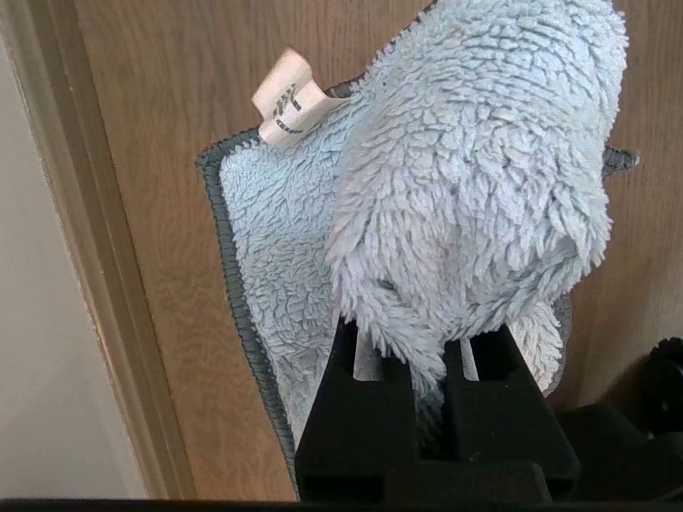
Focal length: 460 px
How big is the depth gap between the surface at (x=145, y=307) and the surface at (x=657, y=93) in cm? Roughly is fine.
Approximately 11 cm
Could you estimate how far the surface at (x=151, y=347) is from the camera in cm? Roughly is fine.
Approximately 53 cm
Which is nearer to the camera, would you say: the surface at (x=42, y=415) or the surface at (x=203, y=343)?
The surface at (x=42, y=415)
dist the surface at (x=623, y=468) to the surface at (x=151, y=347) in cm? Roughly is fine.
Approximately 48 cm
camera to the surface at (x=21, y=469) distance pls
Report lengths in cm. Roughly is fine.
Approximately 37 cm
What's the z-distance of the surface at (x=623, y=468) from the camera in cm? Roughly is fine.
Approximately 36 cm
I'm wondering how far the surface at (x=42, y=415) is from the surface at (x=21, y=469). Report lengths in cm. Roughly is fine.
Approximately 4 cm
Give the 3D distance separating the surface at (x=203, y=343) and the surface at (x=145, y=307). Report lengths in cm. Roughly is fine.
Approximately 8 cm
